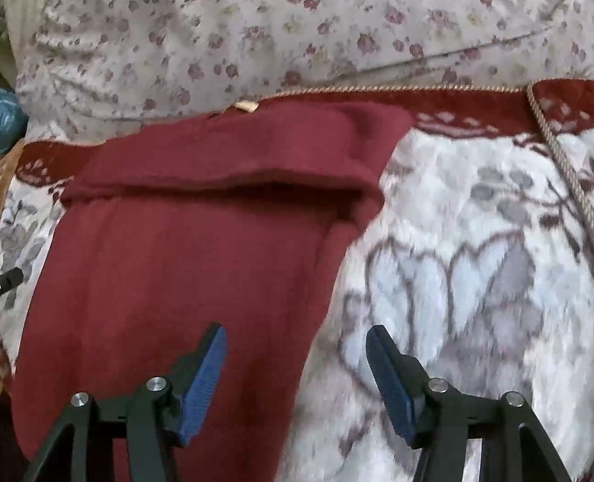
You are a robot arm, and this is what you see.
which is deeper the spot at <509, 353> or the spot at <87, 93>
The spot at <87, 93>

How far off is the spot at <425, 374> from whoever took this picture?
Roughly 0.08 m

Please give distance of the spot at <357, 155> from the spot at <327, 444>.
Roughly 0.19 m

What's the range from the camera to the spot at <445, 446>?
Roughly 0.05 m

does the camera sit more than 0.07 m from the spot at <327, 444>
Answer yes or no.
Yes

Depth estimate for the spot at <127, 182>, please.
Roughly 0.26 m

